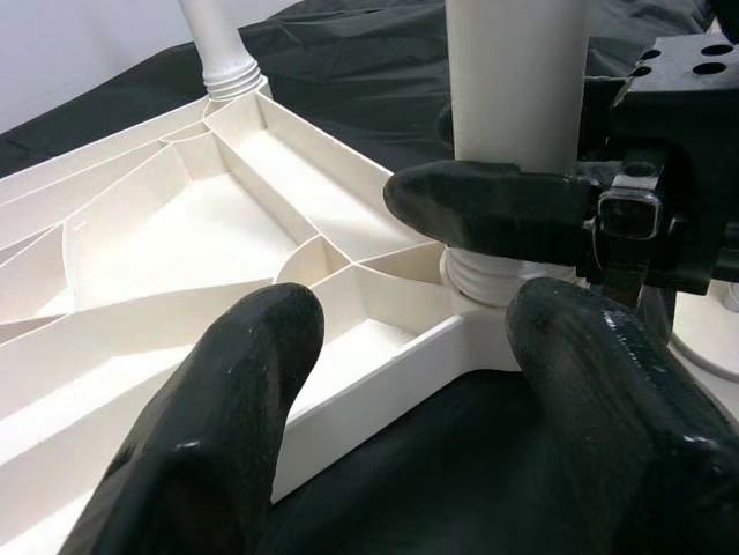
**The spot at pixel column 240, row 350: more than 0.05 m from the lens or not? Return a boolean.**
True

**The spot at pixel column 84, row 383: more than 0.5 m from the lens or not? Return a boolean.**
False

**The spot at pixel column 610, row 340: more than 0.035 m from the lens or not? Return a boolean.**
True

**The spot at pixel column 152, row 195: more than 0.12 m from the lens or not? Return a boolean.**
True

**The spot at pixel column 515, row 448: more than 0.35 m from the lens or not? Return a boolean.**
False

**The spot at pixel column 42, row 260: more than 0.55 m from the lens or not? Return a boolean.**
False

